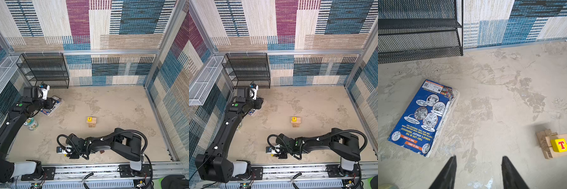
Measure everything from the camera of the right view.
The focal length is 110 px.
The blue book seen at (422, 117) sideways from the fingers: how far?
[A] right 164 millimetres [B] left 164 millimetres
B
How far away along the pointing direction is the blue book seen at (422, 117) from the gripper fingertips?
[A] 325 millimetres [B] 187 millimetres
B
